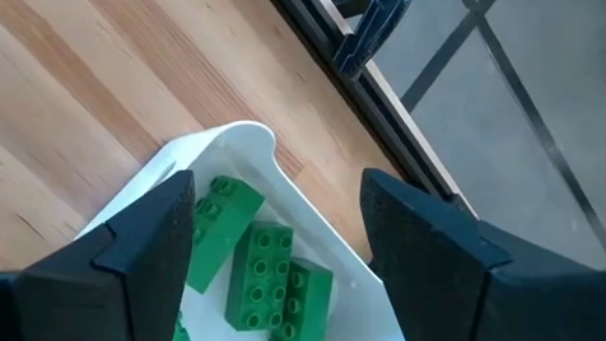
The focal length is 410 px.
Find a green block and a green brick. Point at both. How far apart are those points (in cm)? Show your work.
Green block: pixel (256, 294), depth ≈ 25.5 cm
Green brick: pixel (304, 298), depth ≈ 25.9 cm
Difference in the image plane ≈ 3.1 cm
Depth difference = 25.9 - 25.5 = 0.4 cm
Distance = √(difference in the image plane² + depth difference²) = √(3.1² + 0.4²) = 3.1 cm
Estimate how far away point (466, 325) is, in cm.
6.4
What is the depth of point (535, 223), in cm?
195.4
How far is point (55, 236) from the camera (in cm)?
23.4
